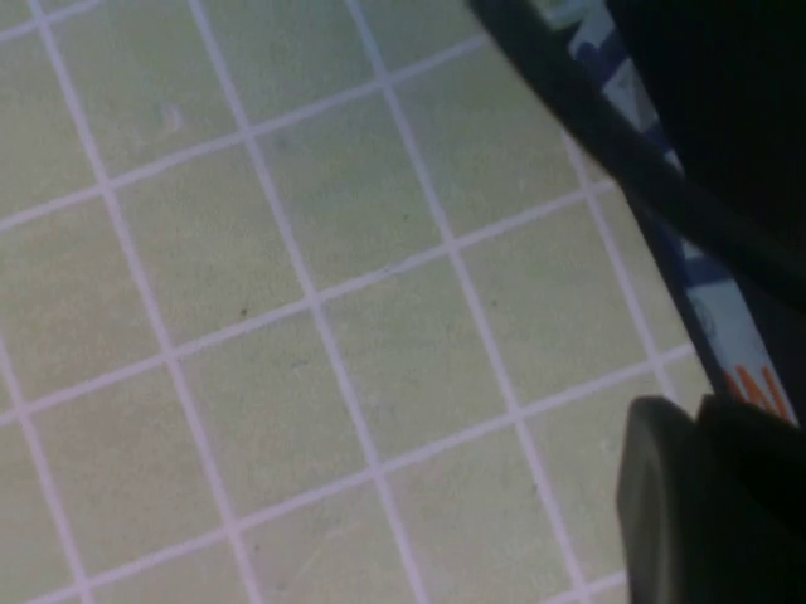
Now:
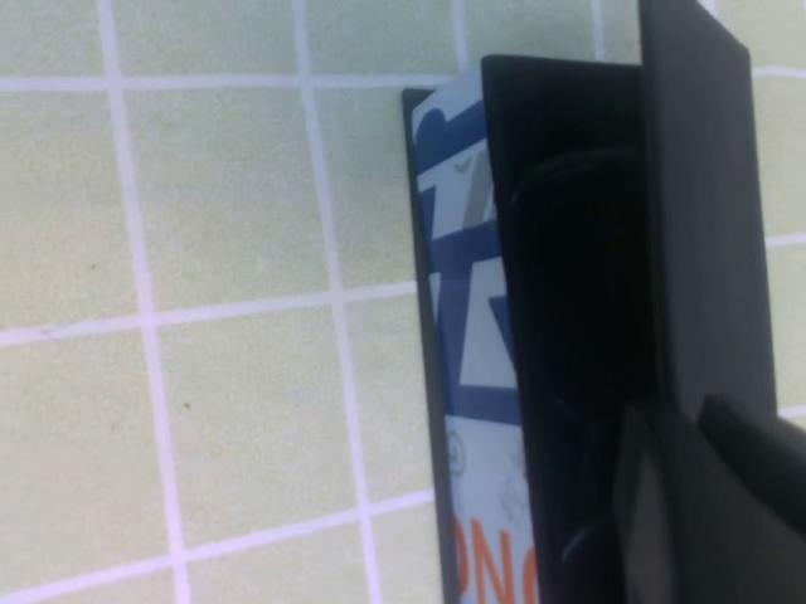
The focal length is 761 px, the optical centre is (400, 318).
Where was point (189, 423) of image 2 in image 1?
[499, 316]
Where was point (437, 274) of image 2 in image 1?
[672, 151]
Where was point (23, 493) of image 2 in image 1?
[400, 384]
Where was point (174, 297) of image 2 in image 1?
[465, 225]
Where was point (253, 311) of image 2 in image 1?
[526, 221]
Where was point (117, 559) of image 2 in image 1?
[473, 421]
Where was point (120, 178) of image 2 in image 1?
[408, 148]
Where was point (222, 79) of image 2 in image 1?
[461, 50]
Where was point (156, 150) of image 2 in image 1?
[427, 120]
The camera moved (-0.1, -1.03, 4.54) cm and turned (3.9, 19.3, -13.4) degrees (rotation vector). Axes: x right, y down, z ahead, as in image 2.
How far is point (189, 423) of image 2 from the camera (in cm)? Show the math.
Same point in image 1: (499, 316)
Lens distortion: small
Without the rotation = (499, 316) rotated by (-3.9, -19.3, 13.4) degrees = (234, 361)
Shift in y = 361 - 423 = -62 px
Pixels from centre = 361 - 318 = 43 px
Depth = (focal length * move down - pixels from centre * move ahead) / shift = (761 * (-1.03) - 43 * 4.54) / (-62) = (-783.83 - 195.22) / (-62) = -979.05 / (-62) = 15.8 cm
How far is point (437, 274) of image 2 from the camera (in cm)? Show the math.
Same point in image 1: (672, 151)
Lens distortion: small
Without the rotation = (672, 151) rotated by (-3.9, -19.3, 13.4) degrees = (428, 247)
Shift in y = 247 - 274 = -27 px
Pixels from centre = 247 - 318 = -71 px
Depth = (focal length * move down - pixels from centre * move ahead) / shift = (761 * (-1.03) - (-71) * 4.54) / (-27) = (-783.83 - (-322.34)) / (-27) = -461.49 / (-27) = 17.1 cm
